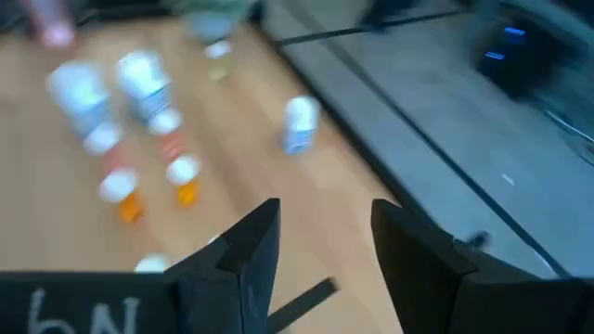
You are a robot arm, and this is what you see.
### Do you know how far the fingertips are from the white cap @ <184, 167>, in cm? Return JSON.
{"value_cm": 24.0}

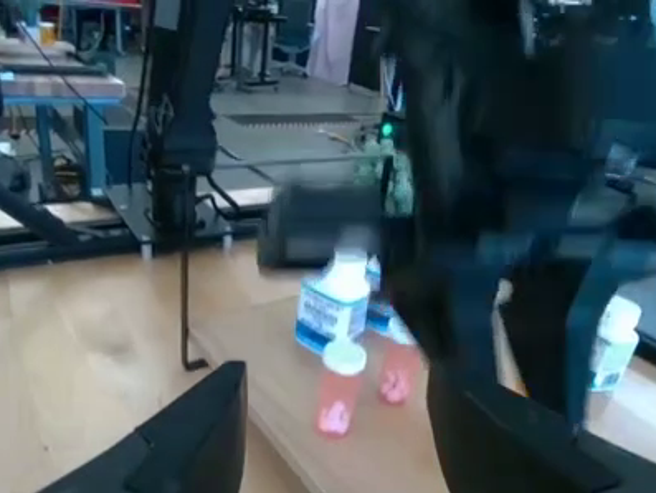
### Do you know how far the fingertips are from the white cap @ <342, 353>, in cm? Return JSON.
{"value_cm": 22.3}

